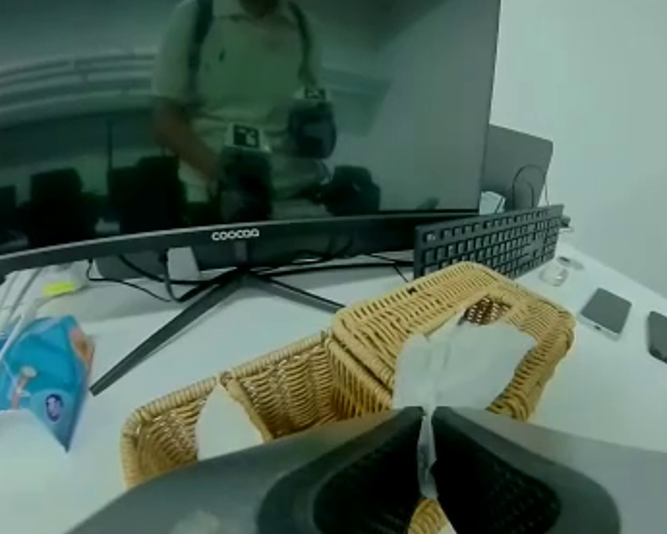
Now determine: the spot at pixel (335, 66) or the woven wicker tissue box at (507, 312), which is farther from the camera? The spot at pixel (335, 66) is the farther one.
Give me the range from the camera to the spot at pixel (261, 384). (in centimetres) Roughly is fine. It's roughly 18 cm from the lens.
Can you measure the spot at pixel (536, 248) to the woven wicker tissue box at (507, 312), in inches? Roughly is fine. I get 14 in.
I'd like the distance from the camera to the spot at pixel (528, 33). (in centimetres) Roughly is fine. Close to 59 cm.
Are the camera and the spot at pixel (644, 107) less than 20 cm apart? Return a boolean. False
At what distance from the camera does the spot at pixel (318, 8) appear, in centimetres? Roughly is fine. It's 23 cm away.
